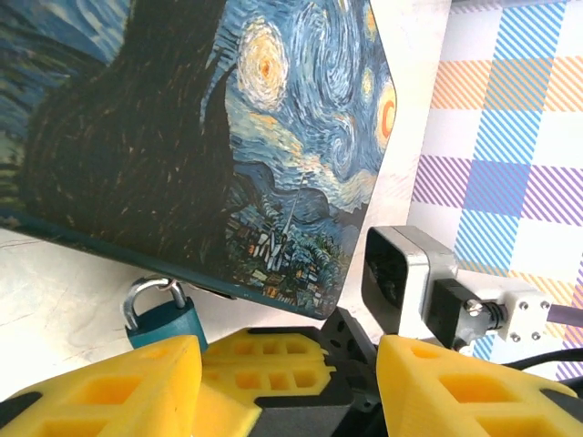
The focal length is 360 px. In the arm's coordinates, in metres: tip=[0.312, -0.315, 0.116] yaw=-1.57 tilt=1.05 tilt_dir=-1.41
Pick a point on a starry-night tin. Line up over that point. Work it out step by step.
Starry-night tin: at (182, 137)
Where the gripper would land: (75, 272)
Error right in the picture ≈ -0.008 m (measured parallel to the ground, though from here the point appears right of the landing spot)
Error up in the picture ≈ 0.055 m
Picture right, in the arm's axes = (cos(yaw), sin(yaw)) = (cos(-1.57), sin(-1.57)) = (0.001, -1.000)
Picture up, in the arm's axes = (-sin(yaw), cos(yaw)) = (1.000, 0.001)
Move = error right × picture right + error up × picture up = -0.008 × (0.001, -1.000) + 0.055 × (1.000, 0.001) = (0.055, 0.008) m
Goal = tip + move = (0.312, -0.315) + (0.055, 0.008) = (0.367, -0.307) m
Length of the move = √(0.055² + 0.008²) = 0.056 m
Lined up before moving (within 0.02 m)? 0.056 ≥ 0.02, so no
